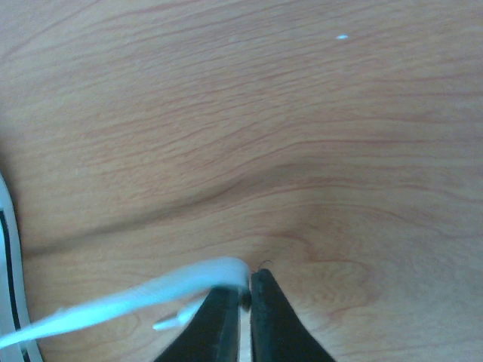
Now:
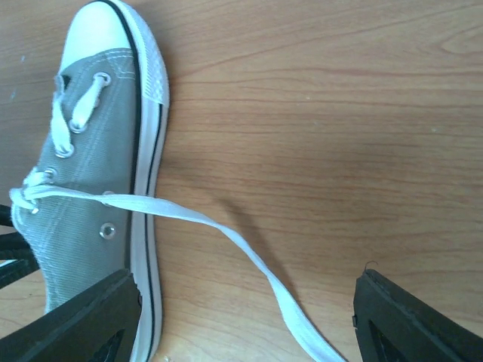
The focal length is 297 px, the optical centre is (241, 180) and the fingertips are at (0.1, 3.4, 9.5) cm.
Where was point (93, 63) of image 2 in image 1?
out of view
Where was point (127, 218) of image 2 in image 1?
out of view
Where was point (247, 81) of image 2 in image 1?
[73, 41]
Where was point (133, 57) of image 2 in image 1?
out of view
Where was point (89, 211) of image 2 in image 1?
out of view
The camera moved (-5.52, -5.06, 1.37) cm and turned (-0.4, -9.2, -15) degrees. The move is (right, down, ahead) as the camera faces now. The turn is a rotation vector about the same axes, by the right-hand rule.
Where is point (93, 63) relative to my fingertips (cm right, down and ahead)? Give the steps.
In image 1: out of view, so can't triangulate
Estimated depth ≈ 17.7 cm
Right of the camera ≈ -9.0 cm
Down from the camera ≈ -7.1 cm
From the fingertips = (right, down, depth) - fingertips = (-9.0, -7.1, 17.7) - (0.1, 3.4, 9.5) = (-9.1, -10.5, 8.2) cm
Between the fingers? no
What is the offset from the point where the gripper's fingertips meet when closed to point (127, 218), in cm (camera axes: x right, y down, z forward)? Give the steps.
In image 1: out of view, so can't triangulate
Estimated depth ≈ 17.2 cm
Right of the camera = (x - centre x) * depth / focal length = (127 - 241) * 17.2 / 297 = -6.6 cm
Down from the camera = (y - centre y) * depth / focal length = (218 - 180) * 17.2 / 297 = 2.2 cm
From the fingertips = (right, down, depth) - fingertips = (-6.6, 2.2, 17.2) - (0.1, 3.4, 9.5) = (-6.7, -1.2, 7.7) cm
Between the fingers? no
